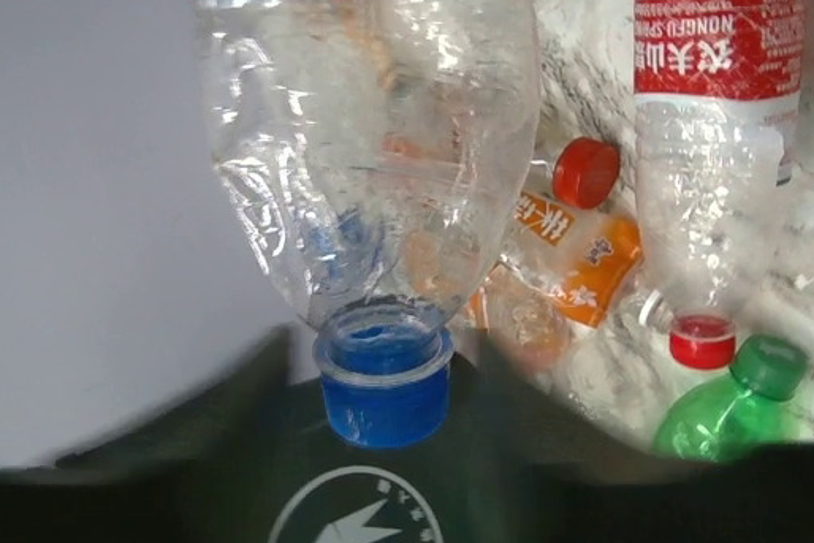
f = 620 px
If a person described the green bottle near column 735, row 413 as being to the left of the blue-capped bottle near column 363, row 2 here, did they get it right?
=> no
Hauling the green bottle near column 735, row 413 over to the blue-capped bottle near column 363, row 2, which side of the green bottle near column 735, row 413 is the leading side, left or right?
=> left
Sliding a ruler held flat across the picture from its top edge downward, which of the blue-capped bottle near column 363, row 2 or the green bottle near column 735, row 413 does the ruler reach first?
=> the blue-capped bottle
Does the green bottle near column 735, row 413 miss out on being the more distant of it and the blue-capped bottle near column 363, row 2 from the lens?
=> no
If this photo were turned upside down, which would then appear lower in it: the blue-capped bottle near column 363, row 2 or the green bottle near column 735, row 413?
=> the blue-capped bottle
